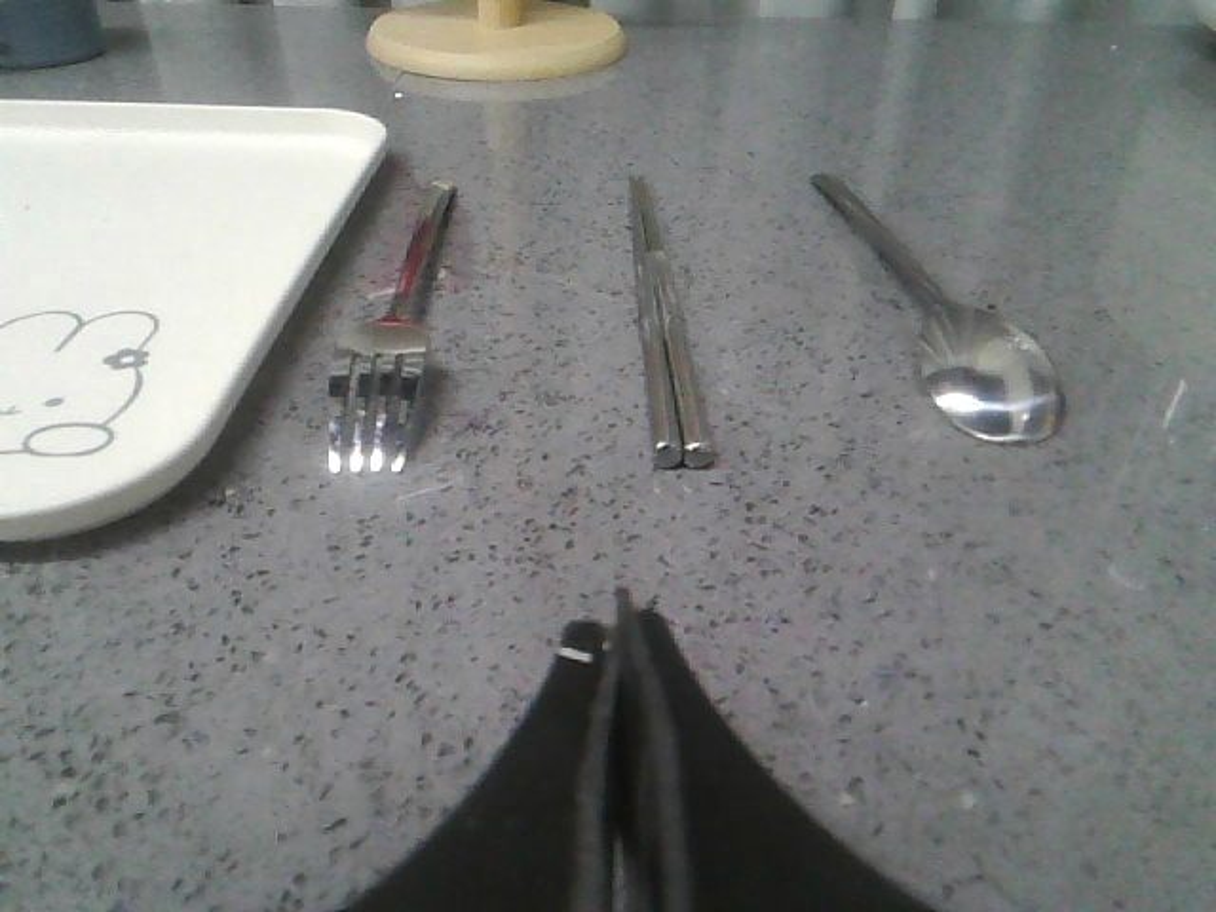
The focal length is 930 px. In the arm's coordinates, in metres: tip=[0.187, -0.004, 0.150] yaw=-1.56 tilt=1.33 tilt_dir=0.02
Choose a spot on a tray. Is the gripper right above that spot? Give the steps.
Tray: at (166, 228)
Spot straight below the gripper: (635, 892)
Error right in the picture ≈ -0.157 m
Error up in the picture ≈ 0.235 m
Picture right, in the arm's axes = (cos(yaw), sin(yaw)) = (cos(-1.56), sin(-1.56)) = (0.011, -1.000)
Picture up, in the arm's axes = (-sin(yaw), cos(yaw)) = (1.000, 0.011)
Move = error right * picture right + error up * picture up = -0.157 * (0.011, -1.000) + 0.235 * (1.000, 0.011) = (0.233, 0.160) m
New position = tip + move = (0.187, -0.004) + (0.233, 0.160) = (0.420, 0.156) m
Distance to move = sqrt(0.233^2 + 0.160^2) = 0.283 m
Lined up (within 0.02 m)? 0.283 >= 0.02, so no
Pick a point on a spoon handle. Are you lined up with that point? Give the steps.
Spoon handle: at (926, 293)
Spot straight below the gripper: (635, 892)
Error right in the picture ≈ 0.098 m
Error up in the picture ≈ 0.194 m
Picture right, in the arm's axes = (cos(yaw), sin(yaw)) = (cos(-1.56), sin(-1.56)) = (0.011, -1.000)
Picture up, in the arm's axes = (-sin(yaw), cos(yaw)) = (1.000, 0.011)
Move = error right * picture right + error up * picture up = 0.098 * (0.011, -1.000) + 0.194 * (1.000, 0.011) = (0.195, -0.096) m
New position = tip + move = (0.187, -0.004) + (0.195, -0.096) = (0.382, -0.100) m
Distance to move = sqrt(0.195^2 + (-0.096)^2) = 0.217 m
Lined up (within 0.02 m)? 0.217 >= 0.02, so no
